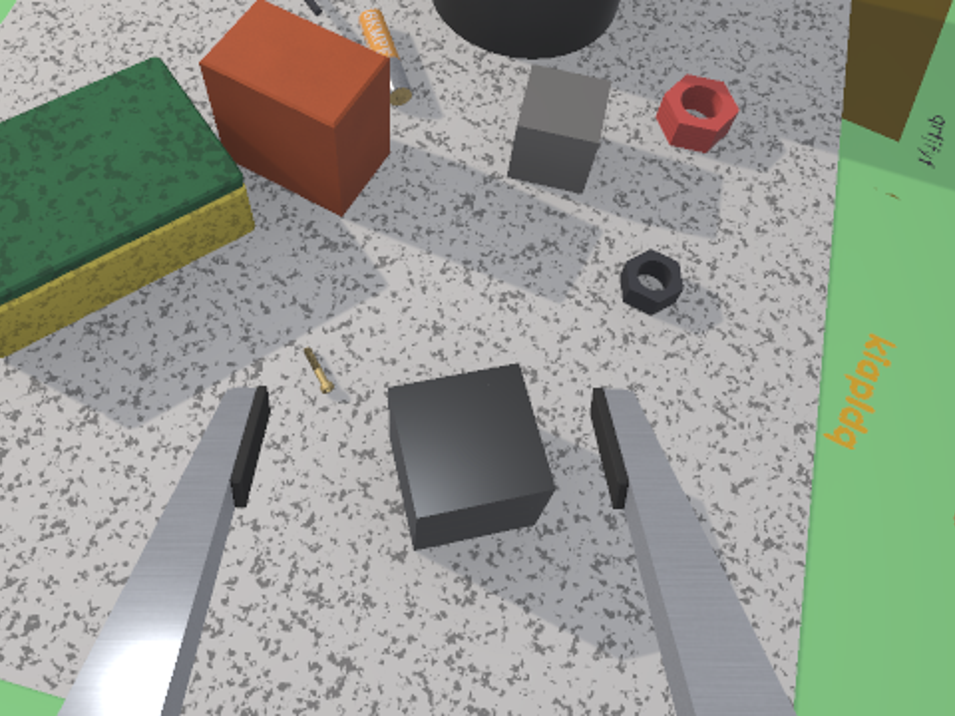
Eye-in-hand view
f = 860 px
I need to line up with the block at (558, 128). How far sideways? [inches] right: 1.8 inches
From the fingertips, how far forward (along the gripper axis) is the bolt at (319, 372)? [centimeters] 7.9 centimeters
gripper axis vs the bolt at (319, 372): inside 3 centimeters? nope
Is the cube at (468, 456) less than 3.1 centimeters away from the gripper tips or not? nope
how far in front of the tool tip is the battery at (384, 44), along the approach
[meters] 0.198 meters
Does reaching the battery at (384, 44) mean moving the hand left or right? left
